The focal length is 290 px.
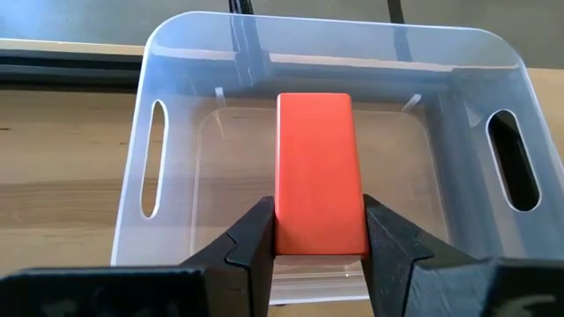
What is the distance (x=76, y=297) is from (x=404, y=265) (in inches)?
2.39

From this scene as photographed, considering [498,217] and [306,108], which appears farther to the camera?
[498,217]

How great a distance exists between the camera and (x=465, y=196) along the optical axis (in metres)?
0.199

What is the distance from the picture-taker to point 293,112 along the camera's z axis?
10.9 cm

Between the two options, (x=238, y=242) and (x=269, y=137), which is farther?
(x=269, y=137)

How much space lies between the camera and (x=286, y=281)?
183mm

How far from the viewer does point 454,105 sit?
210 mm

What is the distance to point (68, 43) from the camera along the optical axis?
210 mm

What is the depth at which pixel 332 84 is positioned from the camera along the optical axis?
211 mm

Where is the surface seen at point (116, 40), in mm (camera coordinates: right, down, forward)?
(-726, -507, 1202)

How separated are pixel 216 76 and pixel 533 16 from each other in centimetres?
210.1

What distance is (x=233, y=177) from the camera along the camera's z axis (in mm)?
202

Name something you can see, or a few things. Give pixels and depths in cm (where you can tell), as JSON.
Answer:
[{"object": "clear bin", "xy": [167, 53]}, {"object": "block", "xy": [319, 172], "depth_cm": 9.8}]

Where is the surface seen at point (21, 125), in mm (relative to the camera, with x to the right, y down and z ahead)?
(-187, -24, 198)

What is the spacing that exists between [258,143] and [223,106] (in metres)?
0.039

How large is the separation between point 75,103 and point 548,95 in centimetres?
39.7

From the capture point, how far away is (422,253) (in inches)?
2.54

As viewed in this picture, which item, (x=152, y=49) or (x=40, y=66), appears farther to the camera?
(x=40, y=66)
